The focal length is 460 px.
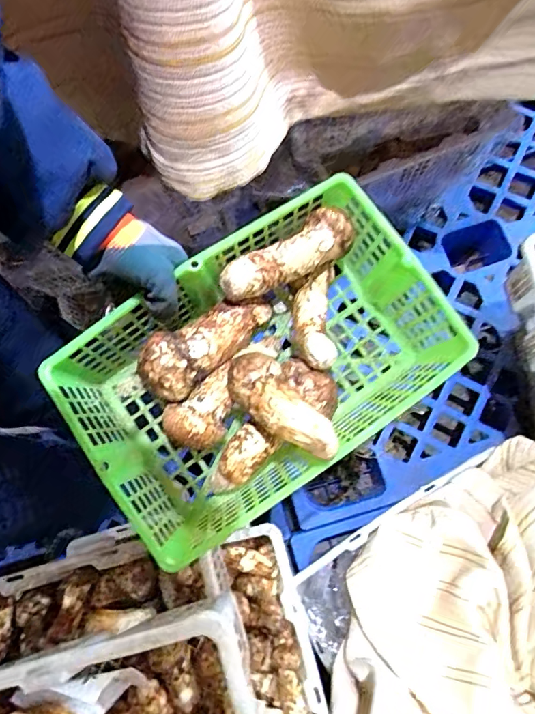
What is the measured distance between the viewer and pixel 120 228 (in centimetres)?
35.9

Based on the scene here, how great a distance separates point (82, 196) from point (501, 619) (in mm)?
780

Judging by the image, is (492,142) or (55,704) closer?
(55,704)

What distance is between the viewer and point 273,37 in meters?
0.506

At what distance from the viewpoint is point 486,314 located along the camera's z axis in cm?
102.5

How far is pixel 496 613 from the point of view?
0.681 meters

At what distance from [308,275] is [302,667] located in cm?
55.9

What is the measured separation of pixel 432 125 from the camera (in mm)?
751

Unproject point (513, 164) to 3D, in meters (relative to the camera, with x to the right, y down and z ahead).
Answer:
(0.477, -0.372, 0.882)

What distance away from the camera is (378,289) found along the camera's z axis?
49.7cm

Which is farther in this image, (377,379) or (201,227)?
(201,227)

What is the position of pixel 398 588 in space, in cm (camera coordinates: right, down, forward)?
(22.7, 40.1, 79.1)

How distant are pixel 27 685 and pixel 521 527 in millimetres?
694

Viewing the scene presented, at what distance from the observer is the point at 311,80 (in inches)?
21.33

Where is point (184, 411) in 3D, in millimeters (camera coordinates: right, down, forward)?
(-79, 52, 432)

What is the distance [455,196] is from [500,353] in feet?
1.205

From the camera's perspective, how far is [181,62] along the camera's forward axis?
378 mm

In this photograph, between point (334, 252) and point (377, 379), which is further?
point (377, 379)

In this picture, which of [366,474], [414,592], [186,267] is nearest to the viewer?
[186,267]

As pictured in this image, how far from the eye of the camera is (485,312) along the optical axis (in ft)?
3.364

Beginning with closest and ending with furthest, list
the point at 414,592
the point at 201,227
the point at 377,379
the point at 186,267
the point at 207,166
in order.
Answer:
1. the point at 186,267
2. the point at 207,166
3. the point at 377,379
4. the point at 414,592
5. the point at 201,227

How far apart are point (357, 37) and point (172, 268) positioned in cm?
35.2

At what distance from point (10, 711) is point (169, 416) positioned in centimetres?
29.4
